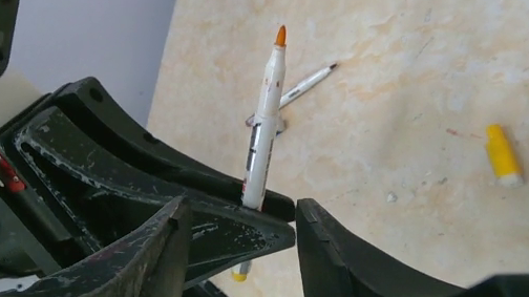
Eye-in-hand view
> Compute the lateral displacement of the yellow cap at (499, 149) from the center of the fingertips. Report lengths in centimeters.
Probably 15.6 cm right.
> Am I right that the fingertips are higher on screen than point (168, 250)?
Yes.
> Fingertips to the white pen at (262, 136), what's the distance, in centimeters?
Distance is 3.3 cm.
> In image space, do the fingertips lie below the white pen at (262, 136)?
Yes.
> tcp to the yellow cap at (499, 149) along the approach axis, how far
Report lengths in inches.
Roughly 3.3 in ahead of the tips.
